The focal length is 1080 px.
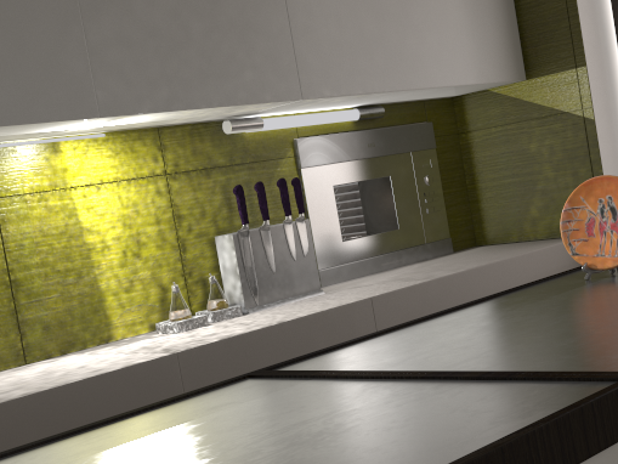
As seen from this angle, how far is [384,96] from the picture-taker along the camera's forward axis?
3.28 metres

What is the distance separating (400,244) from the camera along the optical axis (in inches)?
142

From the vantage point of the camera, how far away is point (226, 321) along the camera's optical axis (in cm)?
285

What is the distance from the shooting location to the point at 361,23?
3092mm

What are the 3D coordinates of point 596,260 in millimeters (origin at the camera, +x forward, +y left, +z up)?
(2052, -551, -55)

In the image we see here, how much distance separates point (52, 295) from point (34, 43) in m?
0.67

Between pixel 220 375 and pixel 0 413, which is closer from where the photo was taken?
pixel 0 413

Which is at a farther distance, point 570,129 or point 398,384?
point 570,129

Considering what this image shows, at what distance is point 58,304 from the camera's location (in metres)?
2.72

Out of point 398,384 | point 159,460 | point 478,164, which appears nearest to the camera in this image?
point 159,460

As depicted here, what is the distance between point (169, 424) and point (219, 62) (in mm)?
1520

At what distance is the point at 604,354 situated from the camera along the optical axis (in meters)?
1.32

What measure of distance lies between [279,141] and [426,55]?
52 centimetres

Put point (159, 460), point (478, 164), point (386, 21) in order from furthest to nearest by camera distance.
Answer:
point (478, 164) > point (386, 21) > point (159, 460)

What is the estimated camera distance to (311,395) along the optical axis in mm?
1381

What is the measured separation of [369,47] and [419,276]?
2.23 ft

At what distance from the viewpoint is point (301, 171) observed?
131 inches

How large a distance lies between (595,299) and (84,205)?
4.84ft

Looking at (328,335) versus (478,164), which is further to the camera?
(478,164)

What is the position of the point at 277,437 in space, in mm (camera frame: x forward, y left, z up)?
(1172, 34, -225)

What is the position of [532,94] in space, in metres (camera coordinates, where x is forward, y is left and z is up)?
(3.64, -0.76, 0.47)

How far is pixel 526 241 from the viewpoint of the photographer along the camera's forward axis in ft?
12.3

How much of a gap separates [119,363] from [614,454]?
1.46 meters
